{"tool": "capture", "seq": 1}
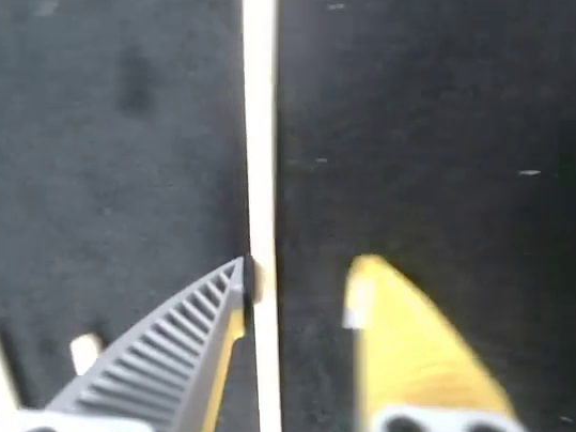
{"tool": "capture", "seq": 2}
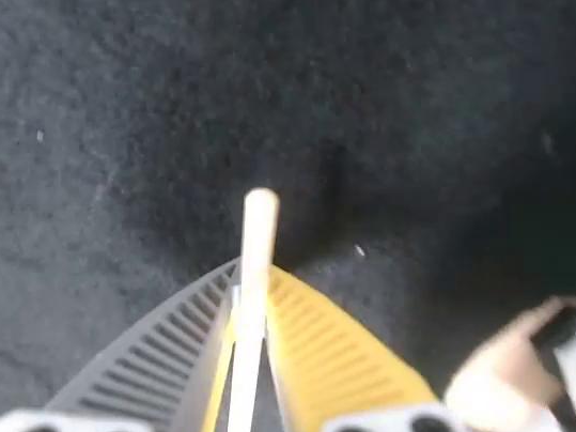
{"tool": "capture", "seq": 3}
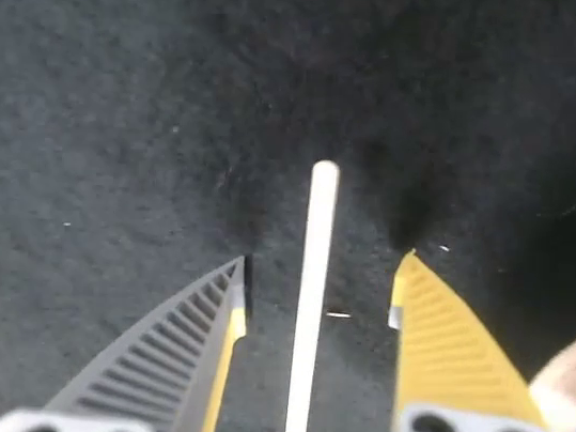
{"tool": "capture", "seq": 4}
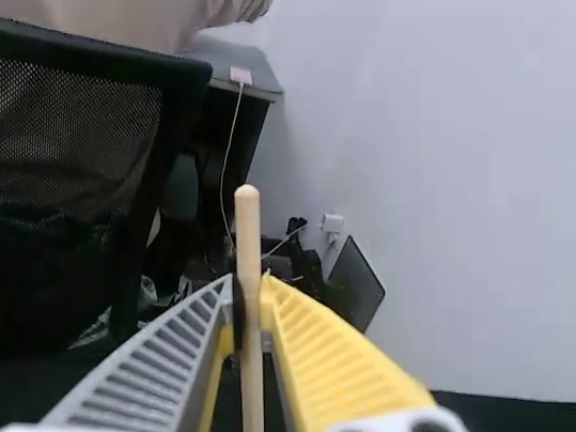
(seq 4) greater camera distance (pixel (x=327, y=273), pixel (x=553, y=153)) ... Pixel (x=327, y=273).
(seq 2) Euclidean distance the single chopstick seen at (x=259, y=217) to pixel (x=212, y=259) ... 1.8 cm.
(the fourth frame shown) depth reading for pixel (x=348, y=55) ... 157.8 cm.
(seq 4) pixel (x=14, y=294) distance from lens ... 66.4 cm.
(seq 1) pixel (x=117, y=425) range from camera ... 7.4 cm.
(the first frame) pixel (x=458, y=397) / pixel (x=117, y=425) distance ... 5.7 cm.
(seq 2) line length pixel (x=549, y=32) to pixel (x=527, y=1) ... 0.8 cm.
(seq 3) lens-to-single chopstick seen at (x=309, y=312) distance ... 14.7 cm.
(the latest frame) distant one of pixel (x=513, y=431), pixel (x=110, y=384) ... Pixel (x=513, y=431).
